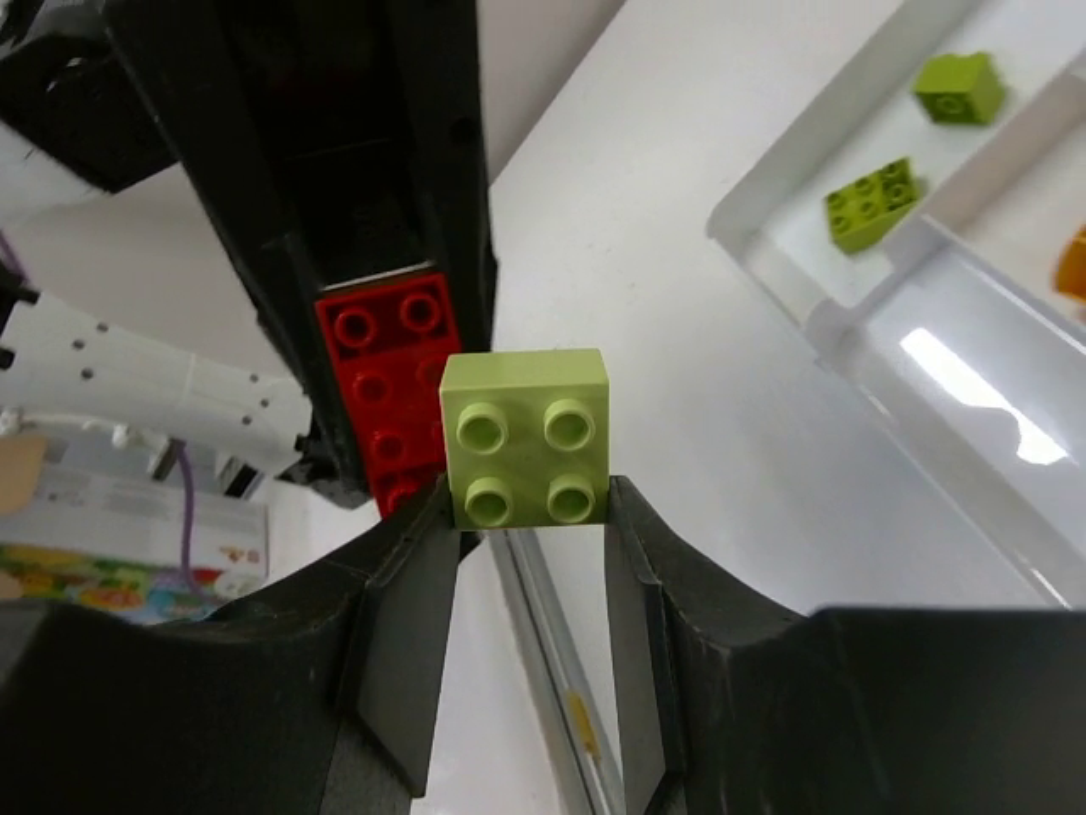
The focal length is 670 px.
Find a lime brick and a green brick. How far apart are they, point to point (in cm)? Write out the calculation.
Lime brick: pixel (866, 207), depth ≈ 35.6 cm
Green brick: pixel (521, 411), depth ≈ 12.4 cm
Gap in the image plane ≈ 20.3 cm
Depth gap = 35.6 - 12.4 = 23.2 cm
Distance = √(gap in the image plane² + depth gap²) = √(20.3² + 23.2²) = 30.8 cm
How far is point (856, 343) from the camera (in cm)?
35.6
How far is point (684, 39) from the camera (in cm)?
55.8
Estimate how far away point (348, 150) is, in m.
0.176
